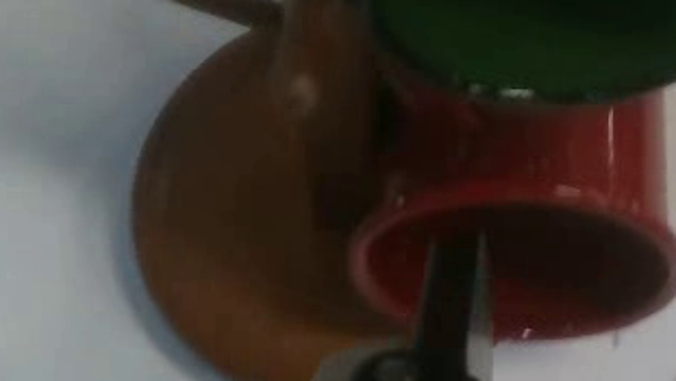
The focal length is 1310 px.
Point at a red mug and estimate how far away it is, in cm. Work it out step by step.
Location: (564, 186)
Opposite edges: (377, 212), (666, 218)
Apparent size = √((666 - 377)² + (218 - 212)²) = 289 px
Real size ≈ 7.9 cm
Depth = focal length × real size / apparent size = 1310 × 7.9 / 289 = 35.8 cm
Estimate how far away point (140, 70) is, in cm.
49.6
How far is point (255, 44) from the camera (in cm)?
48.7
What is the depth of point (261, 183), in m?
0.461
